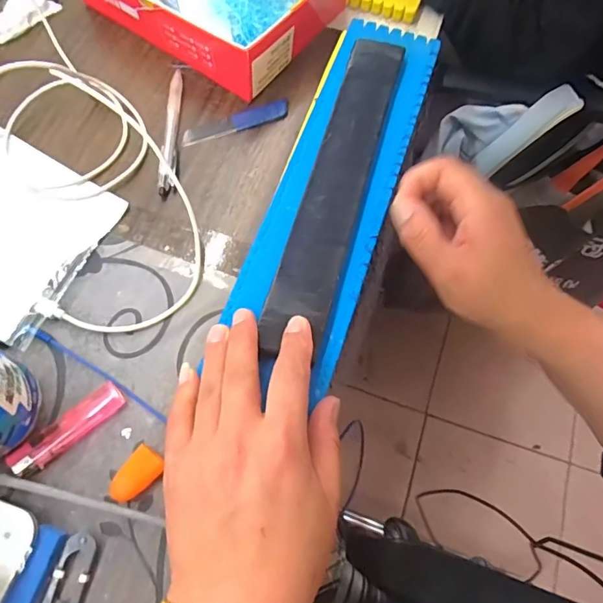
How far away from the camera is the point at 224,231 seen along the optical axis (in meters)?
0.386

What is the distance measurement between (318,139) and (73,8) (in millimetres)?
312

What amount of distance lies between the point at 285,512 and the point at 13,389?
0.604 ft

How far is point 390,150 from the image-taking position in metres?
0.359

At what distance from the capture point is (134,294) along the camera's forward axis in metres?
0.364

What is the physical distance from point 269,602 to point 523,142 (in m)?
0.504

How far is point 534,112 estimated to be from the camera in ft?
1.646

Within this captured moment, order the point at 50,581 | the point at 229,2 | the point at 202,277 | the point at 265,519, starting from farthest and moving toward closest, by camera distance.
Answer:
the point at 229,2 > the point at 202,277 > the point at 50,581 > the point at 265,519

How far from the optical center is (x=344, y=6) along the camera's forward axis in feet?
1.582

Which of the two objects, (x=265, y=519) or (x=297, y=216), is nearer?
(x=265, y=519)

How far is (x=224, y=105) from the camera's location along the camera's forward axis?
43.3cm

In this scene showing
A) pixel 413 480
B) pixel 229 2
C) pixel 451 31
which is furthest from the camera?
pixel 413 480

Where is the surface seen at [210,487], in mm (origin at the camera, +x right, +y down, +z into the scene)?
(-43, 89, 225)

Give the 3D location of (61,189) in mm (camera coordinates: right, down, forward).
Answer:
(-199, -93, 393)

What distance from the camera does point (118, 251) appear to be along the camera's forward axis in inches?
14.82

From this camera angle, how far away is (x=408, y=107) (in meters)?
0.379

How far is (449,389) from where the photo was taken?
103.4cm

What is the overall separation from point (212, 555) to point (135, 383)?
0.159 metres

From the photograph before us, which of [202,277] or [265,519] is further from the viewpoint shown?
[202,277]

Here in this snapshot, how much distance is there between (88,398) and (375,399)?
2.443 ft

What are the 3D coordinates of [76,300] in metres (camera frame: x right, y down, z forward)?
(-0.170, -0.001, 0.358)

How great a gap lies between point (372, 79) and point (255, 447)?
0.303 m

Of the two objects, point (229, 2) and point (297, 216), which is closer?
point (297, 216)
